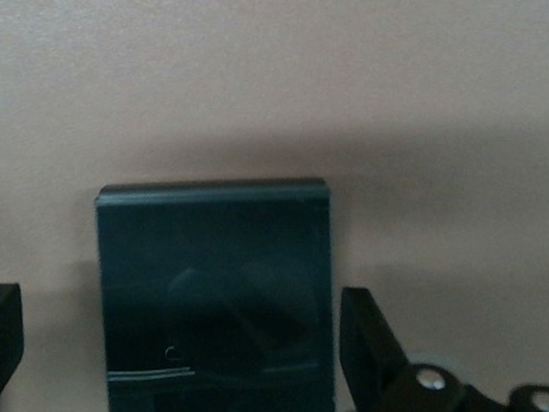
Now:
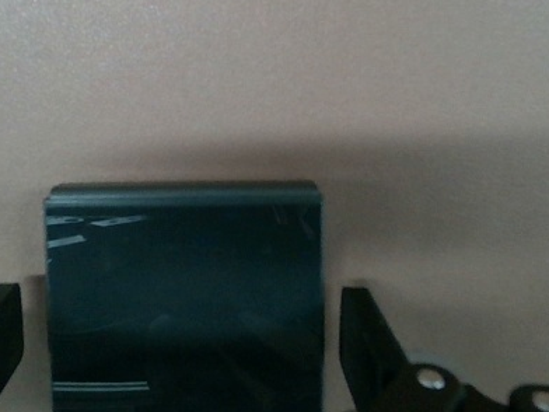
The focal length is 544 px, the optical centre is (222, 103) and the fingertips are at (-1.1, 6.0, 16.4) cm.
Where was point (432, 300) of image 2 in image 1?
[432, 281]
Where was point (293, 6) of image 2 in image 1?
[301, 8]
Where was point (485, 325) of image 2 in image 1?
[482, 304]
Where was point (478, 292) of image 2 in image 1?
[474, 273]
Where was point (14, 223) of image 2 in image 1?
[66, 220]
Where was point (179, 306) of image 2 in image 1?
[209, 295]
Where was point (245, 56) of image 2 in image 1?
[260, 58]
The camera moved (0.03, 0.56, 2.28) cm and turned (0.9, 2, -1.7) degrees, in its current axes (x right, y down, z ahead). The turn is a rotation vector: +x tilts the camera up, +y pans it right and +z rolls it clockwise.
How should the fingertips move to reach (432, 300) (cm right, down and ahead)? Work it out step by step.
In image 1: (432, 281)
Lens distortion: small
With the camera's turn undone = (432, 281) rotated by (-0.9, -2, 1.7) degrees = (406, 294)
Disparity in x = 406 - 432 = -26 px
Pixels from centre = 406 - 222 = 184 px
Depth = (focal length * move right - pixels from centre * move ahead) / disparity = (544 * 0.03 - 184 * 2.28) / (-26) = (16.32 - 419.52) / (-26) = -403.2 / (-26) = 15.5 cm
Right of the camera = (x - centre x) * depth / focal length = (432 - 222) * 15.5 / 544 = 6.0 cm
Down from the camera = (y - centre y) * depth / focal length = (300 - 103) * 15.5 / 544 = 5.6 cm
Offset = (right, down, depth) - fingertips = (6.0, 5.6, 15.5) - (-1.1, 6.0, 16.4) = (7.1, -0.4, -0.9) cm
Between the fingers? no
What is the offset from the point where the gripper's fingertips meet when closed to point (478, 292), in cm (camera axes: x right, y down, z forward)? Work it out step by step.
In image 1: (474, 273)
Lens distortion: small
With the camera's turn undone = (474, 273) rotated by (-0.9, -2, 1.7) degrees = (447, 287)
Disparity in x = 447 - 478 = -31 px
Pixels from centre = 447 - 222 = 225 px
Depth = (focal length * move right - pixels from centre * move ahead) / disparity = (544 * 0.03 - 225 * 2.28) / (-31) = (16.32 - 513) / (-31) = -496.68 / (-31) = 16.0 cm
Right of the camera = (x - centre x) * depth / focal length = (478 - 222) * 16.0 / 544 = 7.5 cm
Down from the camera = (y - centre y) * depth / focal length = (292 - 103) * 16.0 / 544 = 5.6 cm
Offset = (right, down, depth) - fingertips = (7.5, 5.6, 16.0) - (-1.1, 6.0, 16.4) = (8.6, -0.4, -0.4) cm
Between the fingers? no
